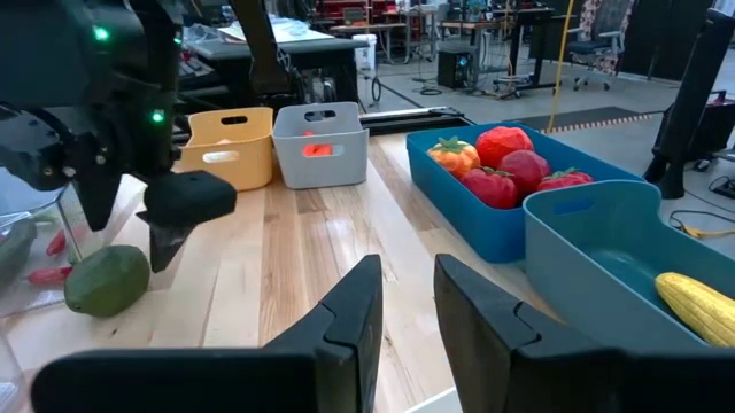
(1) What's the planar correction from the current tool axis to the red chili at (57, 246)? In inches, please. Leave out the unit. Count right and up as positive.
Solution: -11.4, -3.4
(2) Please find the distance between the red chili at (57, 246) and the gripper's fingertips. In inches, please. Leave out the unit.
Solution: 14.2
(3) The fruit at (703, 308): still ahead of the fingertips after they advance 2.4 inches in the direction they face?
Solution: Yes.
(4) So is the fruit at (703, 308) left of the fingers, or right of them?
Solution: right
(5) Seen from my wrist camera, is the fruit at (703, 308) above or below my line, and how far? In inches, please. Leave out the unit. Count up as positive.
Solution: -4.2
